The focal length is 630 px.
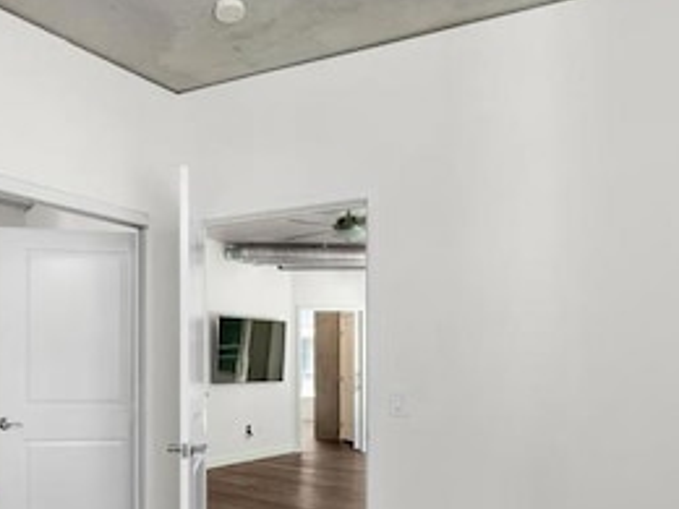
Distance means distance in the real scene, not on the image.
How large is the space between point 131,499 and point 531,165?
2688 millimetres

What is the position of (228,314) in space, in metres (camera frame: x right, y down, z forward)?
(-1.49, 0.80, 8.09)

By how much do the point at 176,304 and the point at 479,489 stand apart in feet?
6.18

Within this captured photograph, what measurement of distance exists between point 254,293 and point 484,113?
581 centimetres

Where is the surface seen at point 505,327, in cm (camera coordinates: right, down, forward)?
(71, 38, 322)

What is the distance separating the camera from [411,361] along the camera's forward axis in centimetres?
329

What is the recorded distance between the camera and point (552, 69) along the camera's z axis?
335 centimetres

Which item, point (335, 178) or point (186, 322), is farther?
point (335, 178)

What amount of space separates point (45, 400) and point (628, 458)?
2925 mm

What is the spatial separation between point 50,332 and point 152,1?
184 cm

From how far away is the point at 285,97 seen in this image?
3.71 meters

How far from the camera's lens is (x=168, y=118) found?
387cm

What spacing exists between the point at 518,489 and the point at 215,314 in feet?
17.6

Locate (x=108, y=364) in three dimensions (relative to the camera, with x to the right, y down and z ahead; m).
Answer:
(-1.38, 0.64, 3.48)

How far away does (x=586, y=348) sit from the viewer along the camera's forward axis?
312 cm

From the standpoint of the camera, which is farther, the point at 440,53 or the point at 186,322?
the point at 440,53

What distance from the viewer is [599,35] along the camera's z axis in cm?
332

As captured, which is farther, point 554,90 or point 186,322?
point 554,90

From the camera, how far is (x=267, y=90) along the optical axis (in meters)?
3.76

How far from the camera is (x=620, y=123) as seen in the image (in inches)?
127

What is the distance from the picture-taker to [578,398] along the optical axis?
3.09 m
